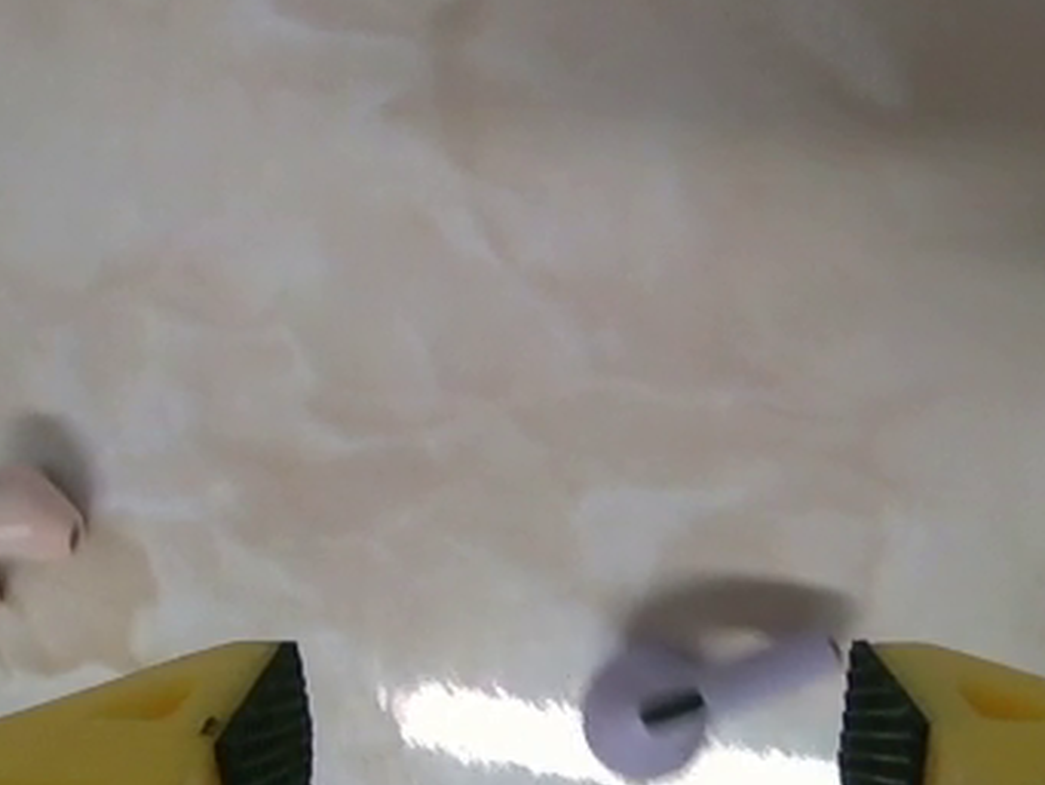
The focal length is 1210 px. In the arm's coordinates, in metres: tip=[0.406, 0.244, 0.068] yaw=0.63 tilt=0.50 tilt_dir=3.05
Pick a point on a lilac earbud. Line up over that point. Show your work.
Lilac earbud: at (654, 700)
Spot straight below the gripper: (751, 487)
Gap right in the picture ≈ -0.008 m
Gap up in the picture ≈ -0.023 m
Picture right, in the arm's axes = (cos(yaw), sin(yaw)) = (cos(0.63), sin(0.63)) = (0.808, 0.589)
Picture up, in the arm's axes = (-sin(yaw), cos(yaw)) = (-0.589, 0.808)
Move = gap right · picture right + gap up · picture up = -0.008 · (0.808, 0.589) + (-0.023) · (-0.589, 0.808) = (0.007, -0.023) m
Goal = tip + move = (0.406, 0.244) + (0.007, -0.023) = (0.413, 0.221) m
Distance to move = √(0.007² + (-0.023)²) = 0.024 m
Lined up before the move (within 0.02 m)? 0.024 ≥ 0.02, so no
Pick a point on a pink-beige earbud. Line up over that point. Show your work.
Pink-beige earbud: at (13, 516)
Spot straight below the gripper: (751, 487)
Gap right in the picture ≈ -0.105 m
Gap up in the picture ≈ -0.014 m
Picture right, in the arm's axes = (cos(yaw), sin(yaw)) = (cos(0.63), sin(0.63)) = (0.808, 0.589)
Picture up, in the arm's axes = (-sin(yaw), cos(yaw)) = (-0.589, 0.808)
Move = gap right · picture right + gap up · picture up = -0.105 · (0.808, 0.589) + (-0.014) · (-0.589, 0.808) = (-0.077, -0.073) m
Goal = tip + move = (0.406, 0.244) + (-0.077, -0.073) = (0.329, 0.171) m
Distance to move = √((-0.077)² + (-0.073)²) = 0.106 m
Lined up before the move (within 0.02 m)? 0.106 ≥ 0.02, so no
